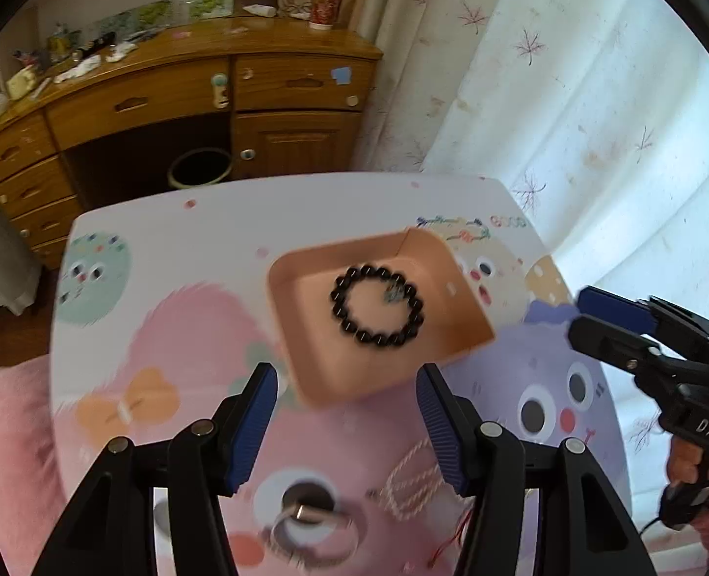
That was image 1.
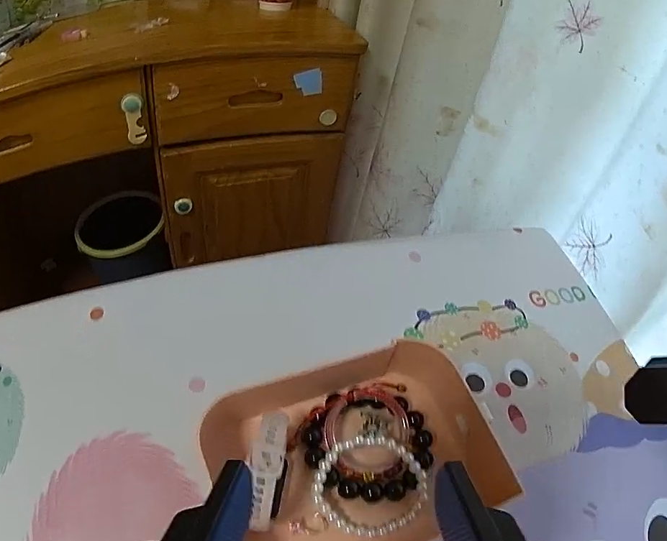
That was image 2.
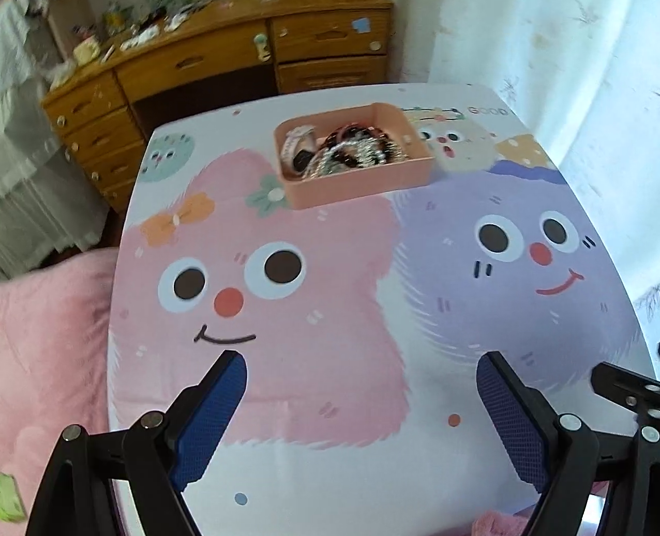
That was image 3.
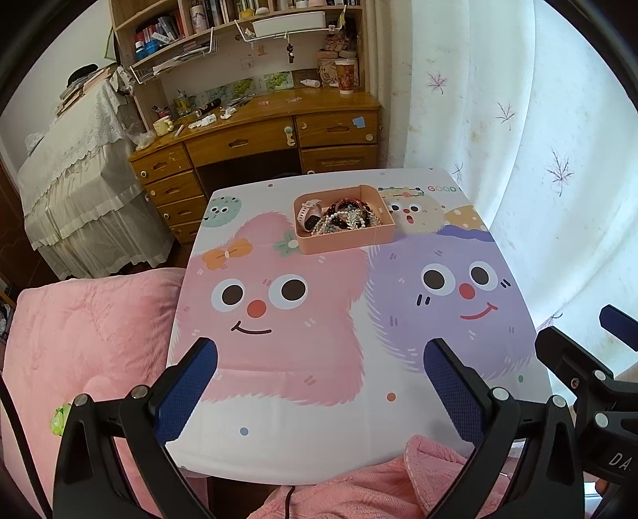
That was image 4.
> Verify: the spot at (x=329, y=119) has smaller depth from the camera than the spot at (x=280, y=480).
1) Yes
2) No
2)
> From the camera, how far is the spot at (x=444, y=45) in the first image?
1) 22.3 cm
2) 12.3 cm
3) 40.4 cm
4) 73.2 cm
3)
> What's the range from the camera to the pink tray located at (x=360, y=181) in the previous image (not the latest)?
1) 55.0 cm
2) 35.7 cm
2)
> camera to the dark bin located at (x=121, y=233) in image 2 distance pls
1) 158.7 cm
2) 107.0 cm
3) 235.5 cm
2)
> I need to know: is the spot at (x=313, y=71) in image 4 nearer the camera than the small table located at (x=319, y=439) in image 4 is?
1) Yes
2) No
2)
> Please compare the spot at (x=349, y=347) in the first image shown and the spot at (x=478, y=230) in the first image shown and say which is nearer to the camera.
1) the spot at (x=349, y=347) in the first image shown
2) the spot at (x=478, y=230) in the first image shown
1)
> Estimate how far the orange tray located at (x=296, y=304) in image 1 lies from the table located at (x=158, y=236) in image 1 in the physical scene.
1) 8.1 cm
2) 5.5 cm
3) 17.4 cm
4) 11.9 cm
3)
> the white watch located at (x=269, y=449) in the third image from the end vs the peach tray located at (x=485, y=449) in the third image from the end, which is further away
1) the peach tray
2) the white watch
1)
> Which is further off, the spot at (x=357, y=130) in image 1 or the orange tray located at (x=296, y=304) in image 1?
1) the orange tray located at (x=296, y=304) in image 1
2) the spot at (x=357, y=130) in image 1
2)
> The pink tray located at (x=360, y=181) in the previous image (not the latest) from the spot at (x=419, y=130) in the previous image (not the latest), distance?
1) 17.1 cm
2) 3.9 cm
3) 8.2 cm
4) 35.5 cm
1)
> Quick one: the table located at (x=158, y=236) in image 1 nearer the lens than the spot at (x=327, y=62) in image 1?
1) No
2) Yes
2)
